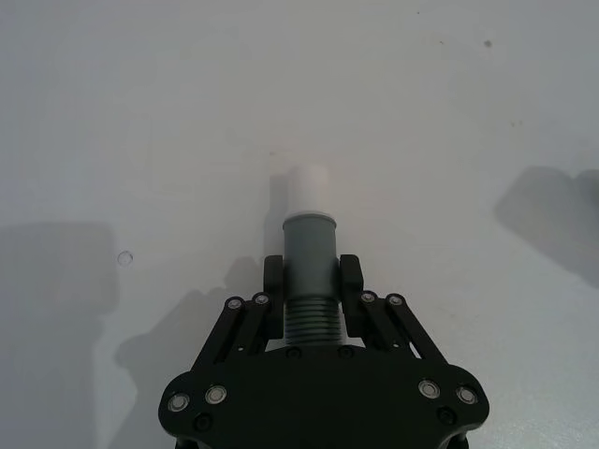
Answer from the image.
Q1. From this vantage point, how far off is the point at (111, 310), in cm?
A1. 15.9

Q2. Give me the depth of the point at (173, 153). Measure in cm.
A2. 18.9

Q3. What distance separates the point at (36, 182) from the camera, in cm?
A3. 17.7

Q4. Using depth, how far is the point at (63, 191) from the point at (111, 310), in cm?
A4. 6.5

